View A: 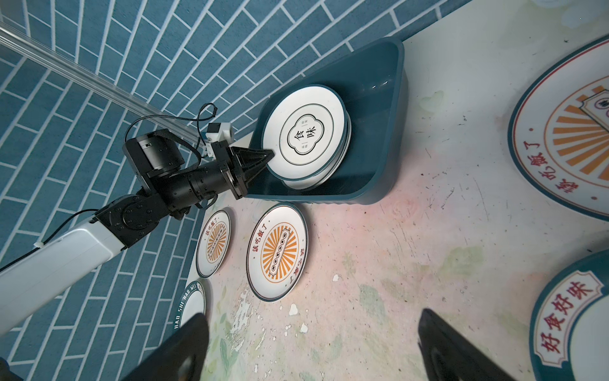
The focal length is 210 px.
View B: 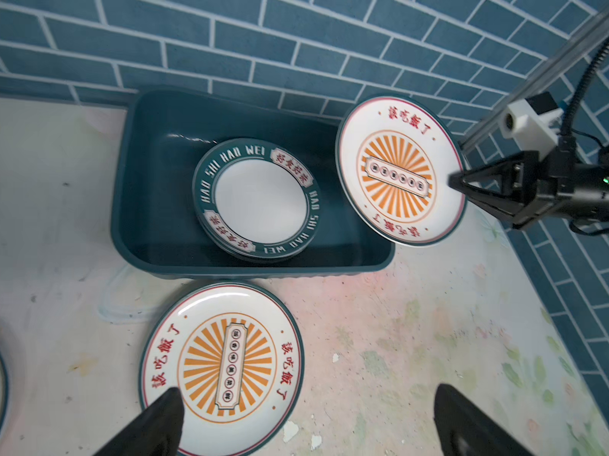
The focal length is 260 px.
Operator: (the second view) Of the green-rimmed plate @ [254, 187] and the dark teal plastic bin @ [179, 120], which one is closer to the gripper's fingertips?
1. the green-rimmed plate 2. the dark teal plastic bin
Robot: 1
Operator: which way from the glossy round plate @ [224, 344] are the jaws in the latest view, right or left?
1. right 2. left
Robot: 1
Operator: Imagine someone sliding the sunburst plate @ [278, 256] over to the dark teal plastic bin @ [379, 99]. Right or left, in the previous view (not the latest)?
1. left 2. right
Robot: 2
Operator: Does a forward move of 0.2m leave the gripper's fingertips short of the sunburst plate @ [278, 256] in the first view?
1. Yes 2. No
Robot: 1
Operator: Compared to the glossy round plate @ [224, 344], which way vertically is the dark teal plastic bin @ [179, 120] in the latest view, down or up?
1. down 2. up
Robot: 2
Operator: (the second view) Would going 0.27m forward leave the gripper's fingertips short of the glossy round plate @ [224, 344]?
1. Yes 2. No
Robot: 2
